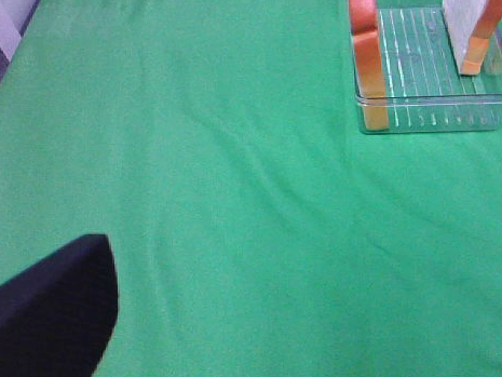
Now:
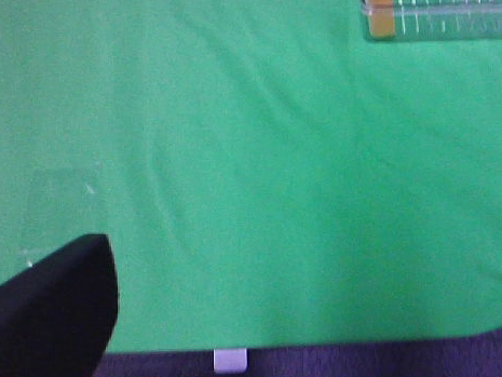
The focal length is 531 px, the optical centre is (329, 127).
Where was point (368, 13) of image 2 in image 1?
[363, 105]
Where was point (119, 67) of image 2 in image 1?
[127, 159]
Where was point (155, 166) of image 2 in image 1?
[156, 255]
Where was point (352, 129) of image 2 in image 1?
[350, 216]
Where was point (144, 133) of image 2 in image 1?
[147, 222]
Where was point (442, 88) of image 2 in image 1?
[435, 177]
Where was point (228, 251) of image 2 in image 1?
[225, 341]
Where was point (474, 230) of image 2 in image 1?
[473, 319]
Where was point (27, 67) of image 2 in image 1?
[39, 160]
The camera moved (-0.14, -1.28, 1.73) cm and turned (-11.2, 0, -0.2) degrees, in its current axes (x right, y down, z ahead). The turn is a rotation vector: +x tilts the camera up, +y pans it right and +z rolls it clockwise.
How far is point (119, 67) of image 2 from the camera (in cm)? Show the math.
In image 1: (127, 159)
Lens distortion: small
Without the rotation = (127, 159) rotated by (11.2, 0, 0.2) degrees = (126, 54)
Parallax in y = 54 - 67 = -13 px
Pixels from centre = 54 - 127 = -73 px
Depth = (focal length * move down - pixels from centre * move ahead) / parallax = (531 * (-1.28) - (-73) * 1.73) / (-13) = (-679.68 - (-126.29)) / (-13) = -553.39 / (-13) = 42.6 cm
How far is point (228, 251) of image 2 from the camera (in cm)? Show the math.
In image 1: (225, 341)
Lens distortion: small
Without the rotation = (225, 341) rotated by (11.2, 0, 0.2) degrees = (230, 227)
Parallax in y = 227 - 251 = -24 px
Pixels from centre = 227 - 127 = 100 px
Depth = (focal length * move down - pixels from centre * move ahead) / parallax = (531 * (-1.28) - 100 * 1.73) / (-24) = (-679.68 - 173) / (-24) = -852.68 / (-24) = 35.5 cm
